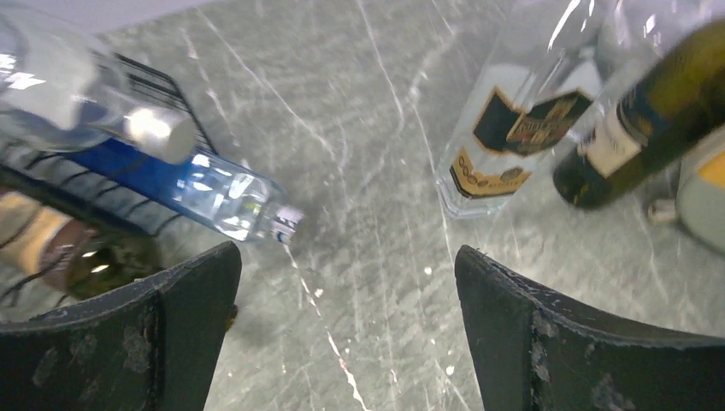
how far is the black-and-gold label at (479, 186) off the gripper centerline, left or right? Right 0.108 m.
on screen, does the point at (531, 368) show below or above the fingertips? Below.
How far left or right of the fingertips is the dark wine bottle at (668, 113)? Right 0.247 m.
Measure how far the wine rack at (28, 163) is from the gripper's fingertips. 0.442 m.
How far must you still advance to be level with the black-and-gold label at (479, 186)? 0.140 m.
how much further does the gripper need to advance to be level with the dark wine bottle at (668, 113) 0.162 m.
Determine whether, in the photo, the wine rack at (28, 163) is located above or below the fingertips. Above.
